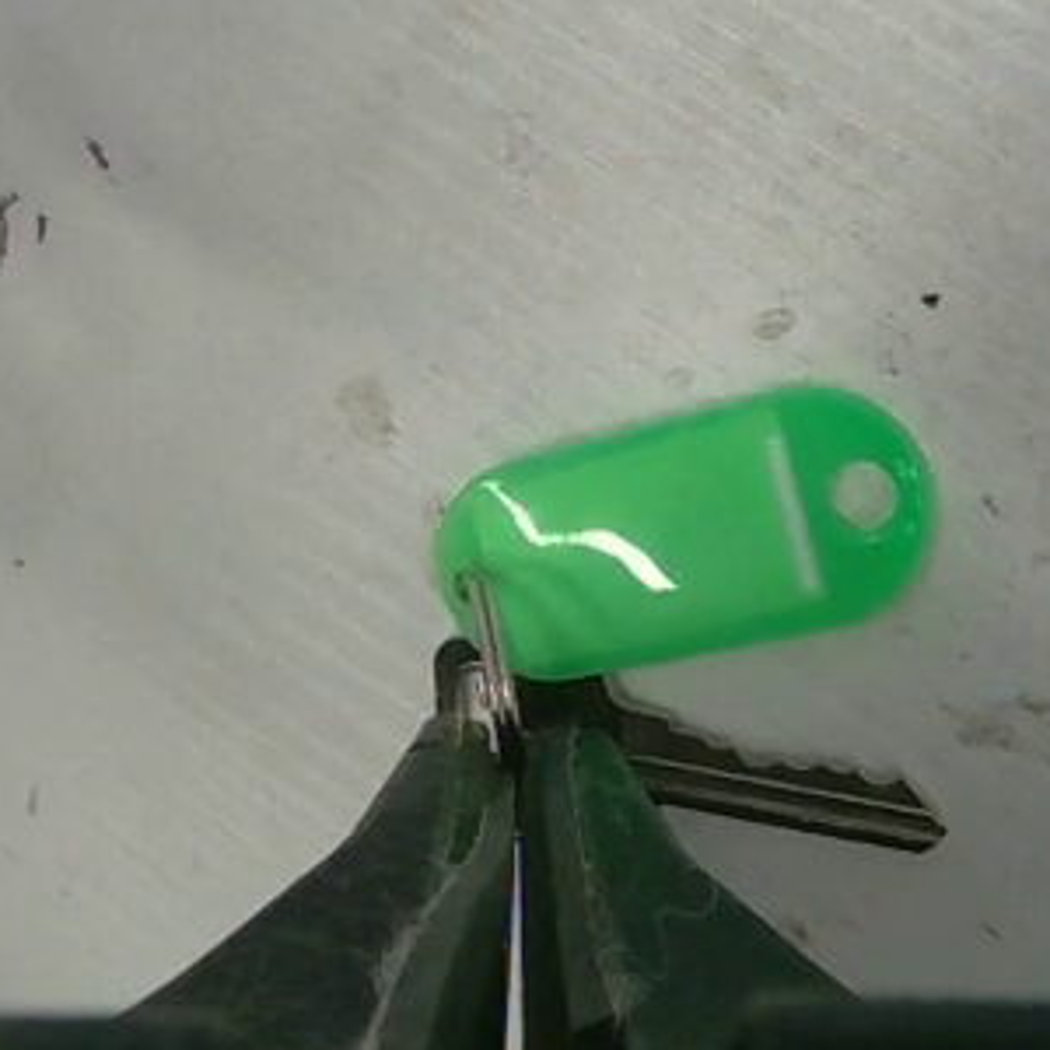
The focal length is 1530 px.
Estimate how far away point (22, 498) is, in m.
0.178
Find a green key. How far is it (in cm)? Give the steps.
Location: (715, 530)
Endpoints: (446, 597), (932, 476)
Size in pixels = sqrt((932 - 446)^2 + (597 - 476)^2) = 501 px
Real size: about 5.0 cm
Distance = focal length * real size / size in pixels = 1530 * 5.0 / 501 = 15.3 cm
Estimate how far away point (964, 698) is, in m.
0.140
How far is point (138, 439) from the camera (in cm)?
16.9
